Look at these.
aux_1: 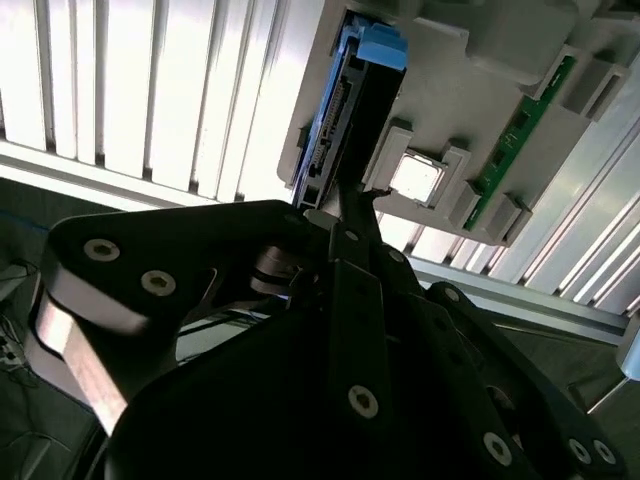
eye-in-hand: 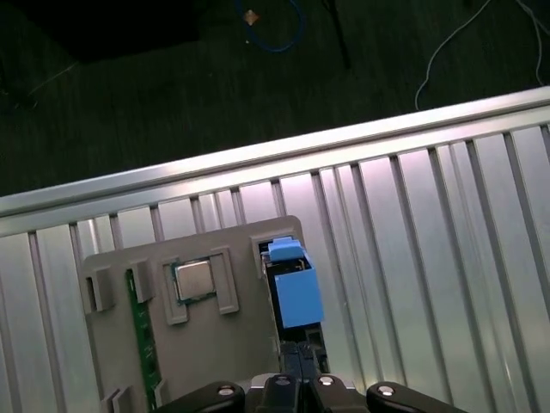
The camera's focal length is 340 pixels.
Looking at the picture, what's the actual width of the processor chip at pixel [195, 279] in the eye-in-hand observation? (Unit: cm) 3.3
